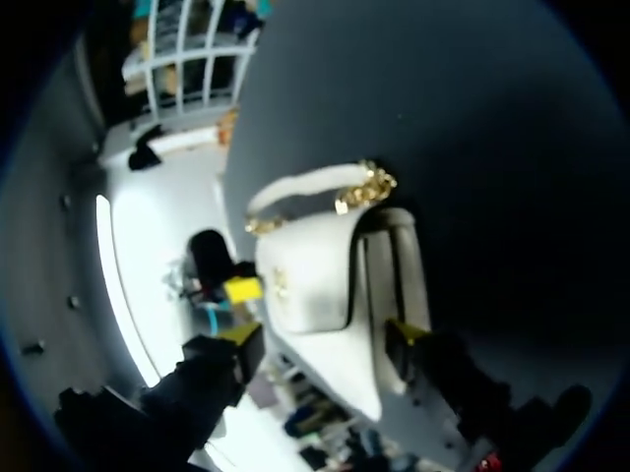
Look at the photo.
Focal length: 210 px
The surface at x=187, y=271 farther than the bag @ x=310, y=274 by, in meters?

0.181

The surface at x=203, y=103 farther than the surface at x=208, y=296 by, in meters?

2.197

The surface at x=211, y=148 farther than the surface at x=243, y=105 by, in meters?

2.211

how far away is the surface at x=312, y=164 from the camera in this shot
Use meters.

0.185

